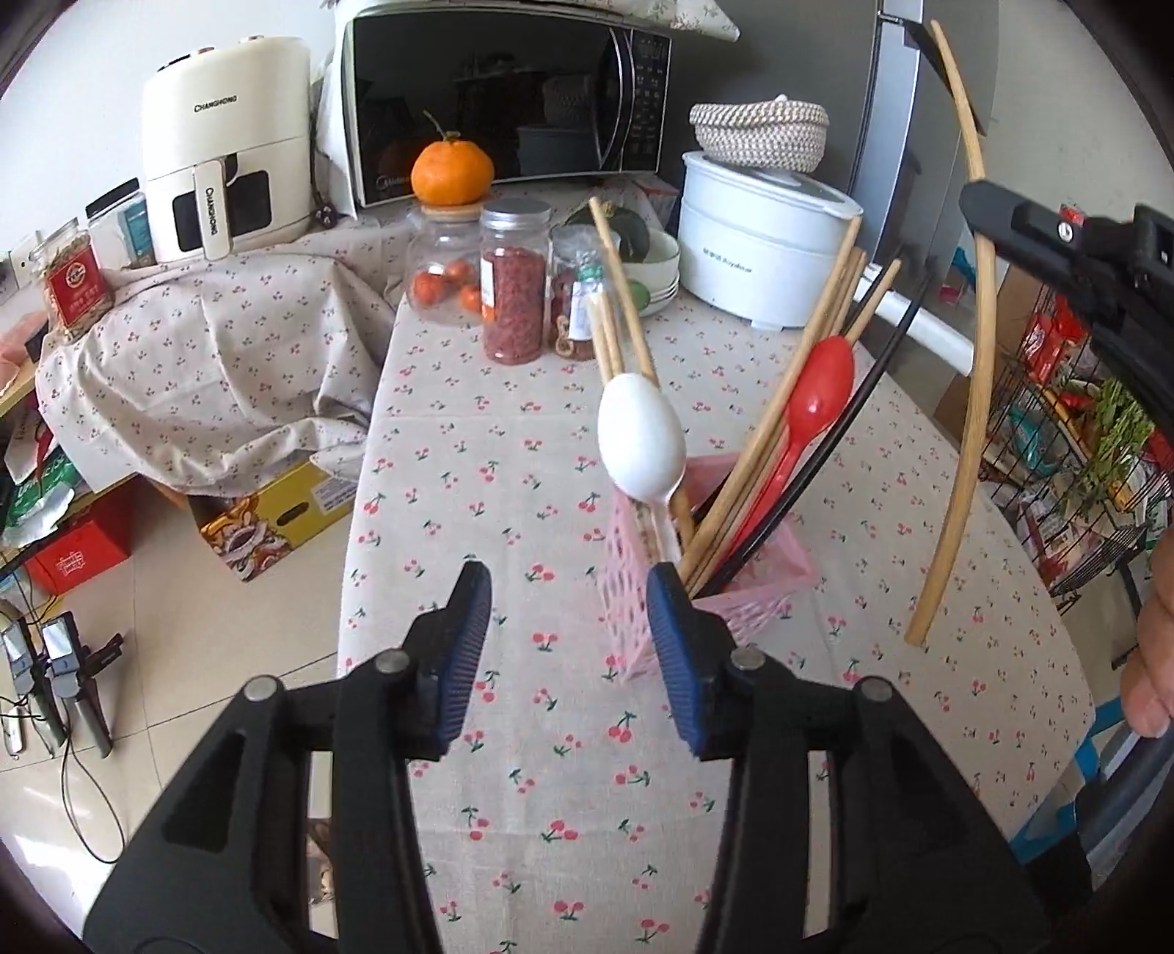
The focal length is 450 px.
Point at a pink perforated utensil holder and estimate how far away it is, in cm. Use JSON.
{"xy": [780, 568], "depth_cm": 18.2}
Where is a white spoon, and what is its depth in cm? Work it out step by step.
Location: (642, 439)
Endpoints: (609, 475), (685, 462)
Apparent span = √((685 − 609)² + (475 − 462)²) = 77 px
Real span ≈ 3.1 cm
Depth = focal length × real span / apparent span = 450 × 3.1 / 77 = 18.1 cm
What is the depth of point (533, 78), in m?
0.404
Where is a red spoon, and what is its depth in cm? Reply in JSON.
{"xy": [821, 392], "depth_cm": 15.9}
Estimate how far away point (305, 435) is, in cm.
53.3
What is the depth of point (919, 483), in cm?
33.6
